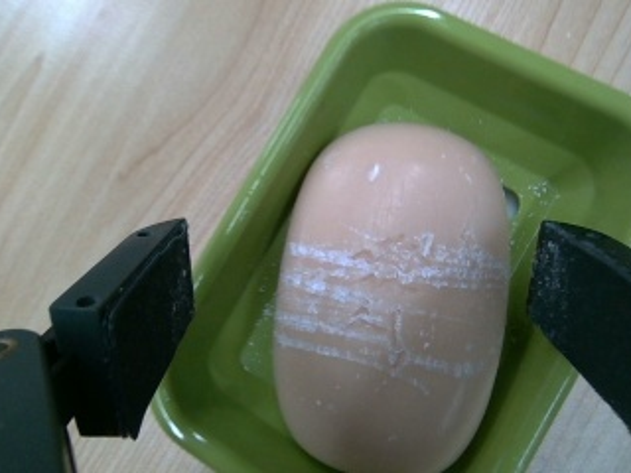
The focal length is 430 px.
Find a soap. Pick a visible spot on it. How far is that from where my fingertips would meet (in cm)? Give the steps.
Where the fingertips would meet: pixel (354, 265), depth: about 11.4 cm
Soap: pixel (395, 284), depth: about 8.8 cm
Forward = object depth - fingertip depth = 8.8 - 11.4 = -2.6 cm
Right of the fingertips: about 0.6 cm
Down from the fingertips: about 0.2 cm
Distance = sqrt(forward^2 + right^2 + down^2) = sqrt((-2.6)^2 + 0.6^2 + 0.2^2) = 2.7 cm
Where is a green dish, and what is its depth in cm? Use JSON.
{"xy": [580, 146], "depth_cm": 11.3}
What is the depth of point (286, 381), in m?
0.095
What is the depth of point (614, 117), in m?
0.100
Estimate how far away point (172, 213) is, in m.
0.152
